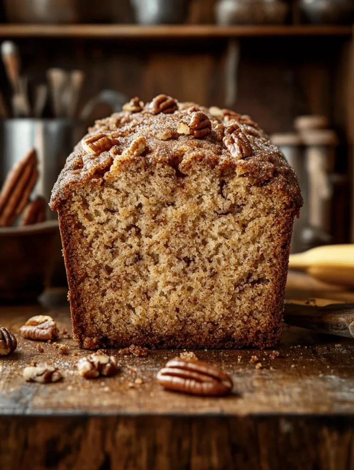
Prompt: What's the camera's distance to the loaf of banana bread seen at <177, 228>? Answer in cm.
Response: 39.8 centimetres

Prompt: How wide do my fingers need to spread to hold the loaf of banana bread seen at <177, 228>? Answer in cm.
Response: 11.5 centimetres

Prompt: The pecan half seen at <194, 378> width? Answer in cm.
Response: 1.3 centimetres

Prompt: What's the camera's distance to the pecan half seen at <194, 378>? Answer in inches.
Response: 13.8 inches

